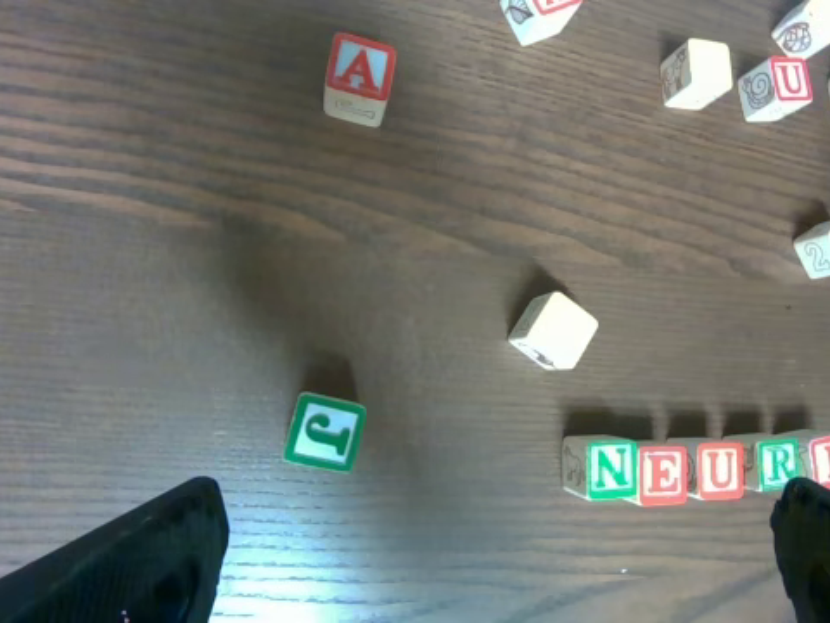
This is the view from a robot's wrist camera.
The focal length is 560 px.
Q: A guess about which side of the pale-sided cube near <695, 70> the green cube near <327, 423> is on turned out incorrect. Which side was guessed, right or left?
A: right
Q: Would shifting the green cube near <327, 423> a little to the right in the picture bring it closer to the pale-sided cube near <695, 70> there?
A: yes
